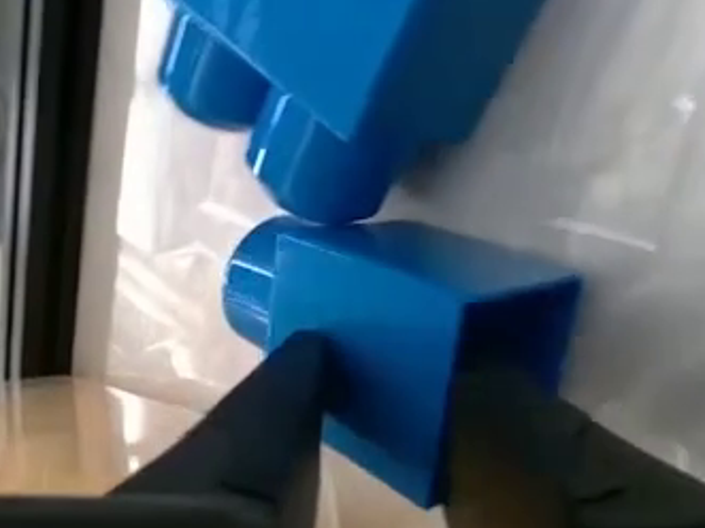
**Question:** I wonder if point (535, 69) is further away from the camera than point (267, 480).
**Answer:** yes

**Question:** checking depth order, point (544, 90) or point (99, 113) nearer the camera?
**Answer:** point (544, 90)

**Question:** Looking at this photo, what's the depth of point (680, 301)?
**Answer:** approximately 100 mm

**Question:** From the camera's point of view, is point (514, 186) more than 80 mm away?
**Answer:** yes

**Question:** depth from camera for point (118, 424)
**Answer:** approximately 189 mm

